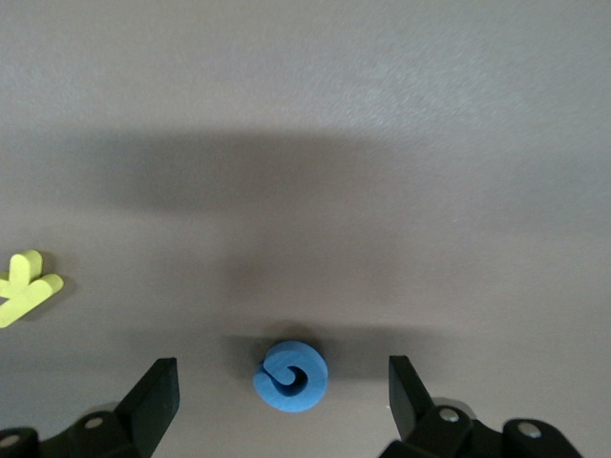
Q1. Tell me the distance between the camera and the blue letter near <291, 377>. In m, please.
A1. 0.162 m.

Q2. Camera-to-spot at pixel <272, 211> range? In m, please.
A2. 0.150 m.

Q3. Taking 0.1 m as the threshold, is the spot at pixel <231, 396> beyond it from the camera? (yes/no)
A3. Yes.

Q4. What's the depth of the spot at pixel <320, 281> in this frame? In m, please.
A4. 0.157 m.

